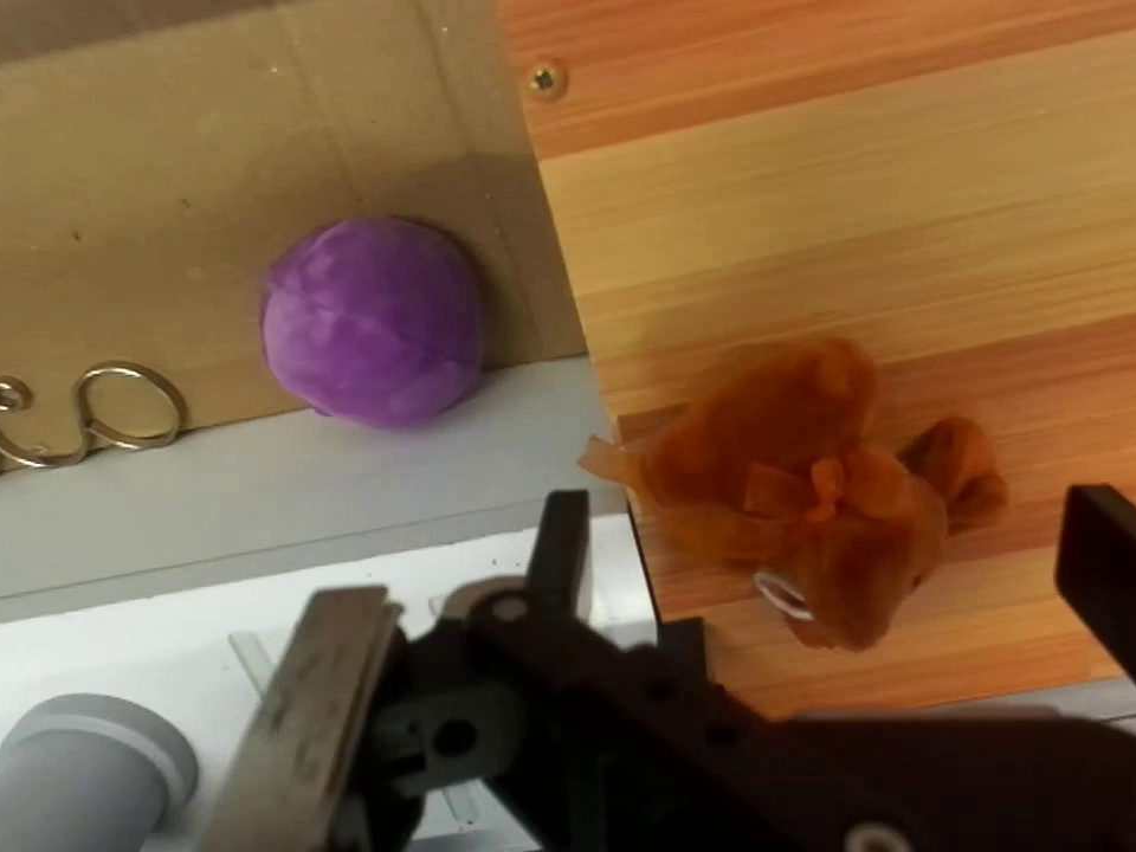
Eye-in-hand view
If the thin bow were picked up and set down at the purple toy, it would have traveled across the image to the left.
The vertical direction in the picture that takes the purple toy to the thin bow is down.
